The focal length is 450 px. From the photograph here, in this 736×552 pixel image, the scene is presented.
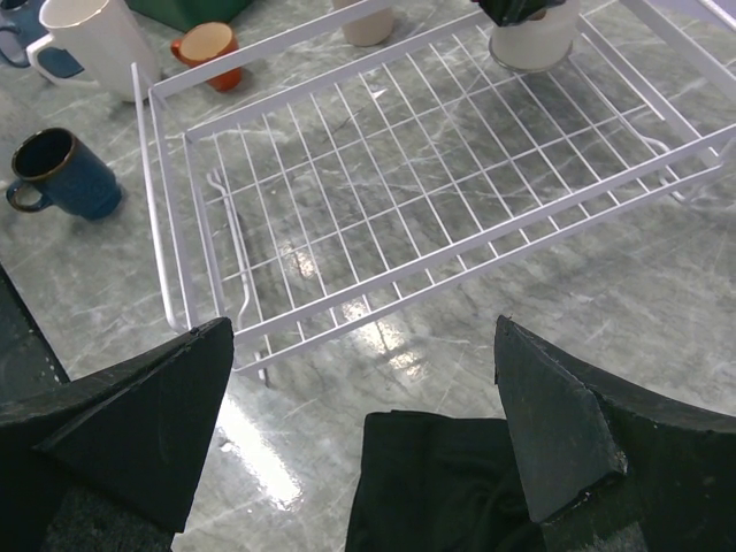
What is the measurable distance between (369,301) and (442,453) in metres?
0.136

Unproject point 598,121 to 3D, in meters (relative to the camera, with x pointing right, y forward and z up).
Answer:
(0.216, 0.438, 0.149)

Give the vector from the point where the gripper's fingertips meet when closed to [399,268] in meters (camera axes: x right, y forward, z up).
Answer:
(0.019, 0.130, 0.022)

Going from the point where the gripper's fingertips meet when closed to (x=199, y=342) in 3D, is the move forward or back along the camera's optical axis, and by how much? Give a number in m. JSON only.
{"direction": "back", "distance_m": 0.027}

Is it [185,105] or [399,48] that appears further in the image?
[185,105]

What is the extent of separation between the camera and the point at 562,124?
0.443 meters

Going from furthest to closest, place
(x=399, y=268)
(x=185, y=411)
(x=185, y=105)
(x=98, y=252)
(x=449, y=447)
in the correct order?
(x=185, y=105), (x=98, y=252), (x=449, y=447), (x=399, y=268), (x=185, y=411)

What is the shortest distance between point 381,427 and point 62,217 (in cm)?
42.5

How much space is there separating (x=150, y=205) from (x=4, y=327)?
28.6 centimetres

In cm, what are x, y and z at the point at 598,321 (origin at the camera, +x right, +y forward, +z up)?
(17.4, 35.3, -3.7)

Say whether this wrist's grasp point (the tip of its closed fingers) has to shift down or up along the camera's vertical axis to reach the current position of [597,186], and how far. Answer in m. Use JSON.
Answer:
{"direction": "up", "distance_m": 0.074}

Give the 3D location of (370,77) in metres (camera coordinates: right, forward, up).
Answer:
(-0.007, 0.514, 0.224)

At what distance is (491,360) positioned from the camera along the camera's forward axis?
0.353 metres

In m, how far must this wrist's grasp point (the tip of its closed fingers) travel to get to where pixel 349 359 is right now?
0.228

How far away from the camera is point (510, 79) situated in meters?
0.480

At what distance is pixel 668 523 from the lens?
0.062 metres

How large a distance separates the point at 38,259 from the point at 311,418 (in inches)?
13.88

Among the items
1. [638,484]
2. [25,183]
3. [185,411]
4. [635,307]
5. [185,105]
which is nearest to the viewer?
[638,484]

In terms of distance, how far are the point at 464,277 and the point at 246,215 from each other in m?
0.238

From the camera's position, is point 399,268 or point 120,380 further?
point 399,268

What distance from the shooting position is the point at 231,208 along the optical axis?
460mm

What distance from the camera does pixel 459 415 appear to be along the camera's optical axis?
338mm

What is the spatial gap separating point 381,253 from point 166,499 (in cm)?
31.6

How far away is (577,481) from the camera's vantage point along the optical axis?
0.085 metres

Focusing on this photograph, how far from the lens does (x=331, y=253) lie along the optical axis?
41.8cm

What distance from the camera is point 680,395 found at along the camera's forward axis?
0.321 metres

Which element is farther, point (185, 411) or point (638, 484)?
point (185, 411)
